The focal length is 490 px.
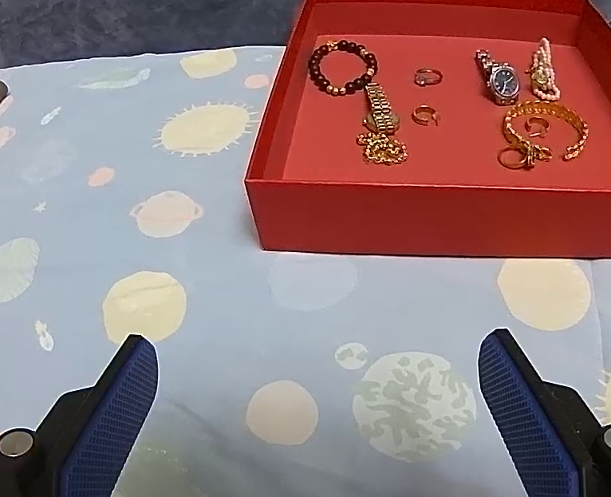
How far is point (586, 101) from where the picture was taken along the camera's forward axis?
1.022 feet

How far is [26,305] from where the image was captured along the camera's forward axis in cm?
24.3

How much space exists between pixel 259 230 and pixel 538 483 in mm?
189

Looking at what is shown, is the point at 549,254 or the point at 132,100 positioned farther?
the point at 132,100

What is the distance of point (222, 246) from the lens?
258 millimetres

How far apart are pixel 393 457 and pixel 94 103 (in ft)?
1.10

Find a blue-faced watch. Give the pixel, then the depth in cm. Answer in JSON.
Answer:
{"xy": [503, 80], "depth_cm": 31.1}

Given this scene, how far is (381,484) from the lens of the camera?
0.18m

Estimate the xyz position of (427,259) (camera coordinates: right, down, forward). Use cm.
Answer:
(6.1, 0.6, 24.2)

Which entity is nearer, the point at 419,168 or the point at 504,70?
the point at 419,168

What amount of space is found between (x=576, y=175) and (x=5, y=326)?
0.34m

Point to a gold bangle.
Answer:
(548,122)

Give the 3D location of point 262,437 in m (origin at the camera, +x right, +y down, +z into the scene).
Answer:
(-0.018, 0.078, 0.193)

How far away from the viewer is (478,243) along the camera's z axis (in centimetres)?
23.0

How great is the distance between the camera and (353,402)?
0.20 meters

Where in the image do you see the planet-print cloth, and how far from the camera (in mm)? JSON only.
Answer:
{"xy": [238, 316], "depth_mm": 231}

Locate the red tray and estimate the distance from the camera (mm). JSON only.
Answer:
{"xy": [478, 229], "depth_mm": 222}

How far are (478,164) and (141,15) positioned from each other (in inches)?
29.09

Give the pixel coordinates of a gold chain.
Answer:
(383, 151)

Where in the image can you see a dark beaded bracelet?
(342, 64)

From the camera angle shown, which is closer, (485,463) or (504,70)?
(485,463)

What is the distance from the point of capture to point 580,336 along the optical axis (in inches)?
8.07

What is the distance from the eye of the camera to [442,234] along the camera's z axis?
229 millimetres
